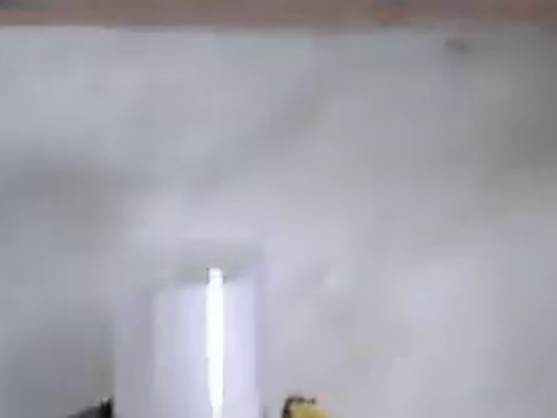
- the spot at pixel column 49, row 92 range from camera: 145 mm
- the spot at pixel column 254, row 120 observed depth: 150 mm
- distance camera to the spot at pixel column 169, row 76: 149 mm
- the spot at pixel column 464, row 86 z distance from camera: 156 mm
